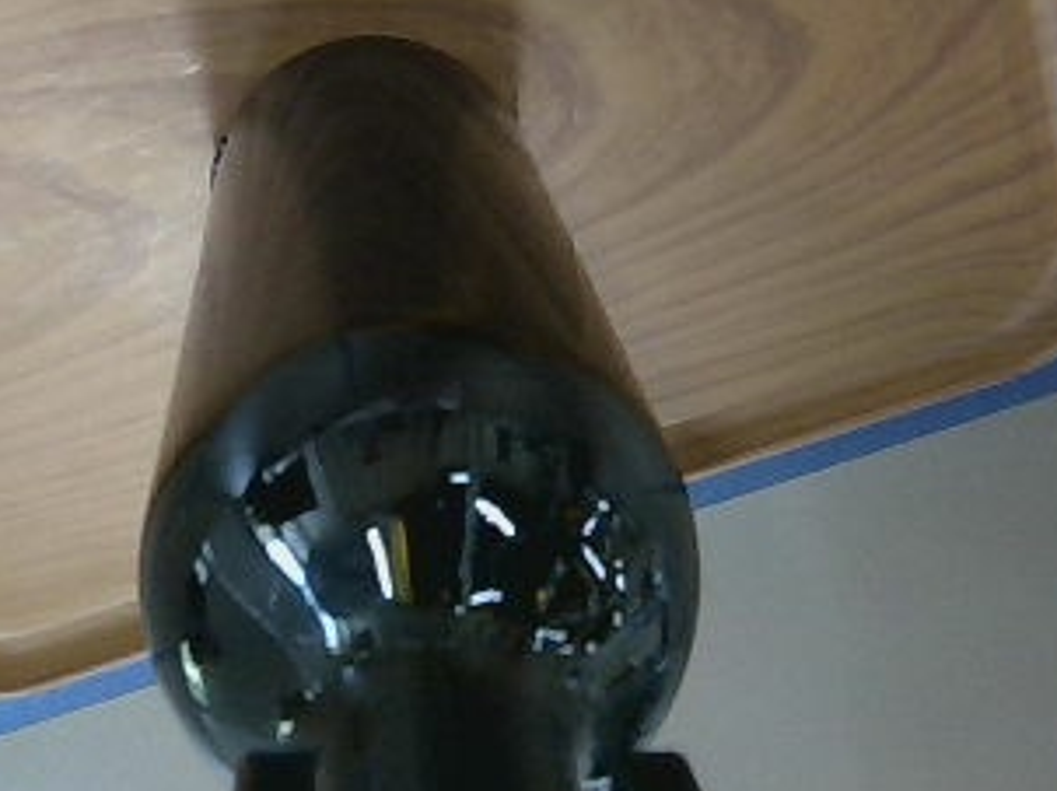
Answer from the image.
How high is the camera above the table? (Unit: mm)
About 328 mm
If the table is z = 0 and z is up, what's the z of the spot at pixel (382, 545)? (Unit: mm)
About 176 mm
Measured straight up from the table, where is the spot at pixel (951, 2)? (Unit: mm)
About 0 mm
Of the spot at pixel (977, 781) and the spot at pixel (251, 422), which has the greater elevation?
The spot at pixel (251, 422)
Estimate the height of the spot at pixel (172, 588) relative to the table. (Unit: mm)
About 164 mm
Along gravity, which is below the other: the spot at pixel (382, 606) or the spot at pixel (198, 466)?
The spot at pixel (198, 466)
